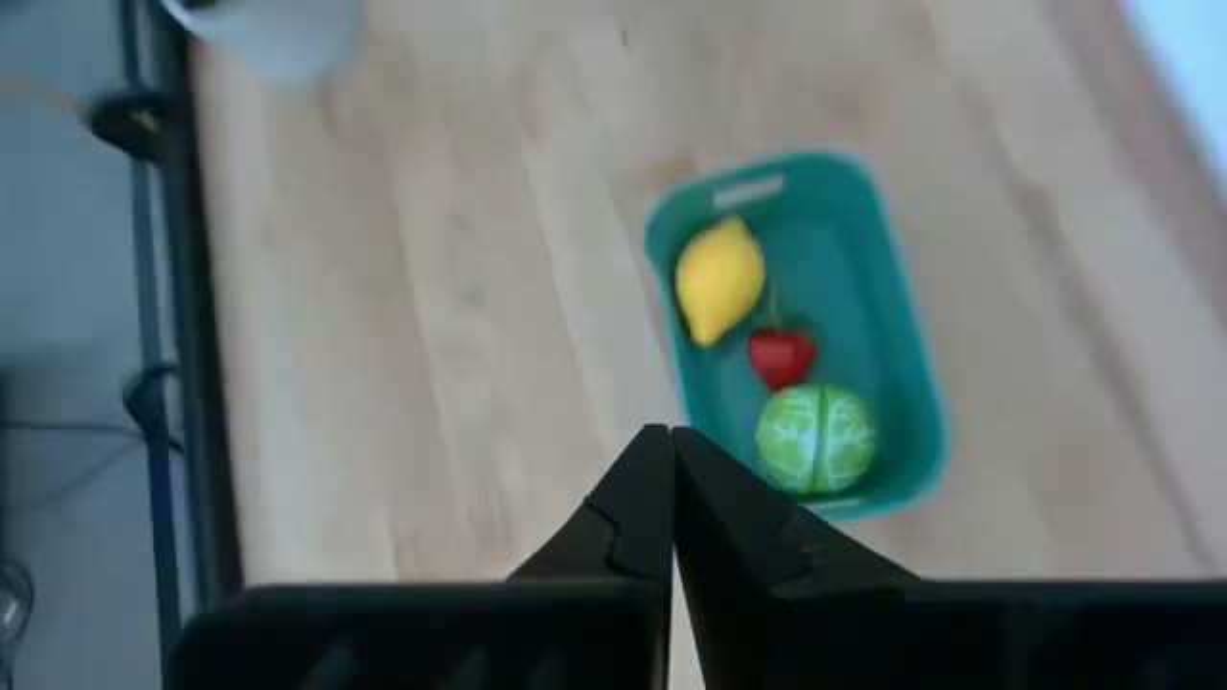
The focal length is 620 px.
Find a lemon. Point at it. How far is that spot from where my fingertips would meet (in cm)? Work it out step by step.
Where the fingertips would meet: pixel (676, 459), depth: about 11.0 cm
Lemon: pixel (717, 275), depth: about 28.7 cm
Ahead = object depth - fingertip depth = 28.7 - 11.0 = 17.7 cm
Right of the fingertips: about 3.6 cm
Down from the fingertips: about -5.4 cm
Straight-line distance = sqrt(ahead^2 + right^2 + down^2) = sqrt(17.7^2 + 3.6^2 + (-5.4)^2) = 18.9 cm
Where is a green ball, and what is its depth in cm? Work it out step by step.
Position in the image: (815, 434)
Edge pixels: (756, 439), (875, 439)
Size in the image = 875 - 756 = 119 px
Real size: about 4.8 cm
Distance from the camera = focal length * real size / size in the image = 620 * 4.8 / 119 = 25.0 cm
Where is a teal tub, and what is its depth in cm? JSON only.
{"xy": [802, 198], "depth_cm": 29.6}
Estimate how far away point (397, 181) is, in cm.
40.2
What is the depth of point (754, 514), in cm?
7.3
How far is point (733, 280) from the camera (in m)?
0.29
